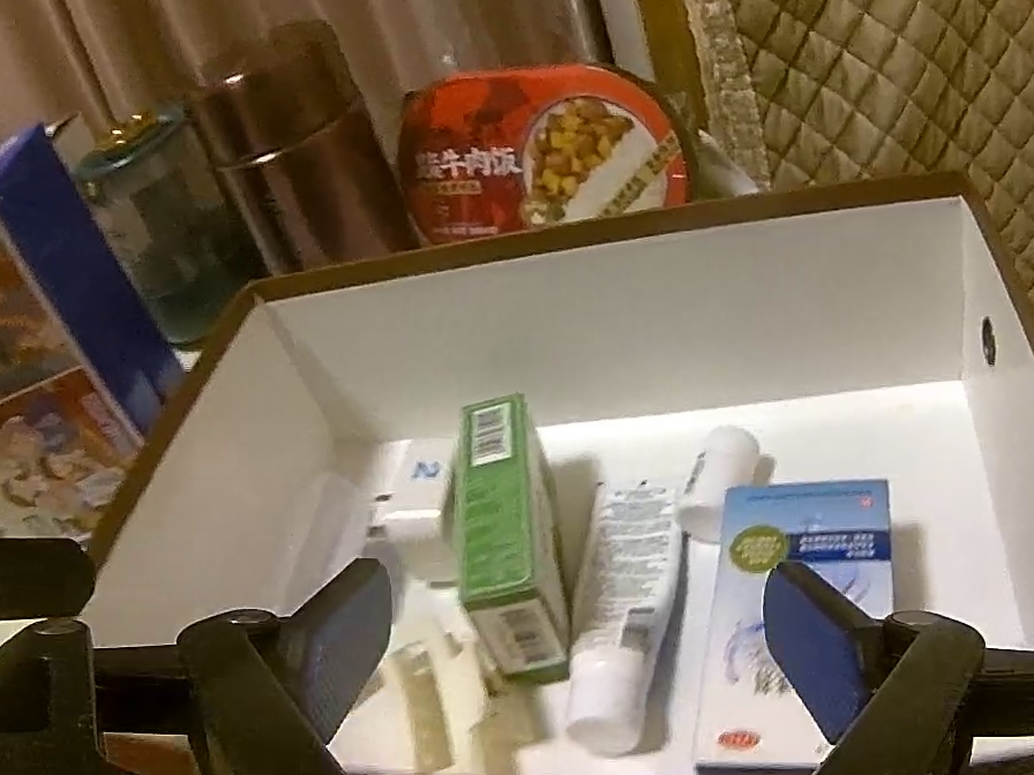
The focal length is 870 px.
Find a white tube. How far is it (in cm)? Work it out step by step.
Pixel: (635, 538)
Edges: (574, 608), (666, 627)
Span in the image = √((666 − 574)² + (627 − 608)²) = 94 px
Real span ≈ 3.7 cm
Depth = focal length × real span ÷ span in the image = 870 × 3.7 ÷ 94 = 34.2 cm
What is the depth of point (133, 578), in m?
0.303
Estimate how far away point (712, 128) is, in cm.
57.7
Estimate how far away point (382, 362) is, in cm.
42.9
